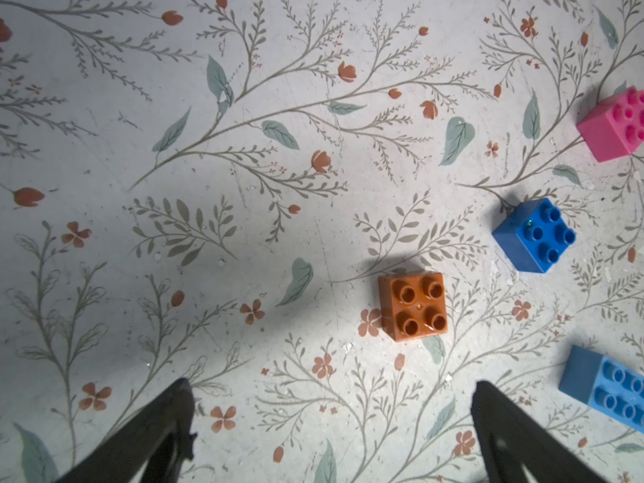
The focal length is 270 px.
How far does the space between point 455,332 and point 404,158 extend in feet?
0.353

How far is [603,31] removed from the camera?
0.607 ft

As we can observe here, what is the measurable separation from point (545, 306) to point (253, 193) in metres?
0.203

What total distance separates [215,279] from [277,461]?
0.327 feet

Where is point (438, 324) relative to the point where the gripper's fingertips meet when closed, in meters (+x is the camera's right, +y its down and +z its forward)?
(0.056, -0.008, 0.047)

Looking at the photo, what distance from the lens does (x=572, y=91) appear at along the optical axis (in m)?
0.181

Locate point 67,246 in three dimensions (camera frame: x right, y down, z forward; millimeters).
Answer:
(-124, 3, 142)

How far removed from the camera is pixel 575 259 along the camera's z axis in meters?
0.178

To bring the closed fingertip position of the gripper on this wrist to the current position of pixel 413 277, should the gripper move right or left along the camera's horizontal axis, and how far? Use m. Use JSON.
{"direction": "right", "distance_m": 0.043}

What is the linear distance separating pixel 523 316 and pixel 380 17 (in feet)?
0.663

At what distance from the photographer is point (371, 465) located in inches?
6.18

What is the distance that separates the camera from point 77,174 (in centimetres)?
14.3

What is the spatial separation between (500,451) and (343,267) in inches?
3.95

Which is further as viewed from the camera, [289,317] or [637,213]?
[637,213]

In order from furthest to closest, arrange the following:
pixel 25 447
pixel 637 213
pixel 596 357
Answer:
pixel 637 213 → pixel 596 357 → pixel 25 447

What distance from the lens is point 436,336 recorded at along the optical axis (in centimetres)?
16.4

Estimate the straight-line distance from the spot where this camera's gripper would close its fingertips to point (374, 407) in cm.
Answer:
8.0

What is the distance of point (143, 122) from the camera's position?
0.147 meters

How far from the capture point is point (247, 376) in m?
0.150

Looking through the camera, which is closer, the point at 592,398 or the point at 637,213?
the point at 592,398

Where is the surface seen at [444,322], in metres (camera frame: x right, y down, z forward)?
(0.066, 0.041, 0.141)

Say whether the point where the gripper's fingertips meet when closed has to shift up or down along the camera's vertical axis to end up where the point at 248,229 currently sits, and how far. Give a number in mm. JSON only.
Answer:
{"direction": "up", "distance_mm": 57}

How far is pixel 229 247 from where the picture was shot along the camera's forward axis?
0.495 ft

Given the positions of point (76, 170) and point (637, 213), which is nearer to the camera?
point (76, 170)

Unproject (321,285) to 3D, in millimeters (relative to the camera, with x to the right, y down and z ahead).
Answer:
(0, 24, 156)

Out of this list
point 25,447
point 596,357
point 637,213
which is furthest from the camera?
point 637,213

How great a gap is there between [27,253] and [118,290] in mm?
43
